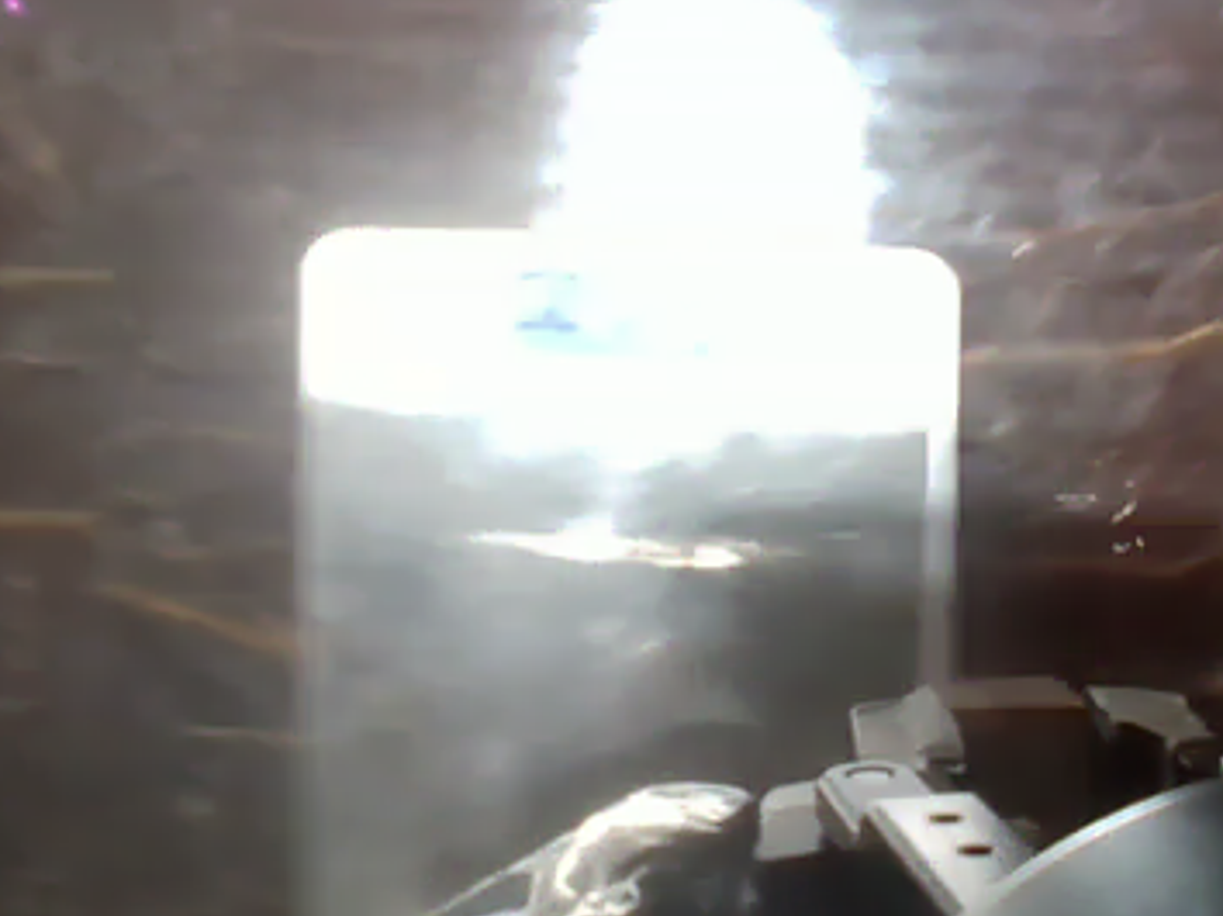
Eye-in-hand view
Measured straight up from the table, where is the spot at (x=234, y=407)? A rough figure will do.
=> 0 cm.
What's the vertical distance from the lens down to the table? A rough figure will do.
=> 27 cm.
